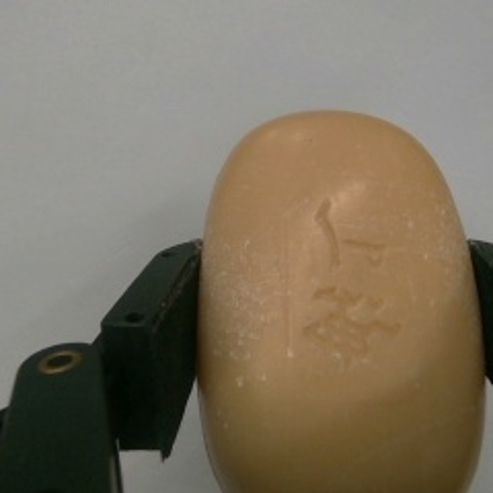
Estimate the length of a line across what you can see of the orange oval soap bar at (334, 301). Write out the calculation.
Real size ≈ 5.2 cm
Opposite edges: (200, 301), (475, 301)
Size in pixels = 475 − 200 = 275 px
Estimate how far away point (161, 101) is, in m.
0.219
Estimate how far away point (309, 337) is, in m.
0.074
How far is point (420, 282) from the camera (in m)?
0.079
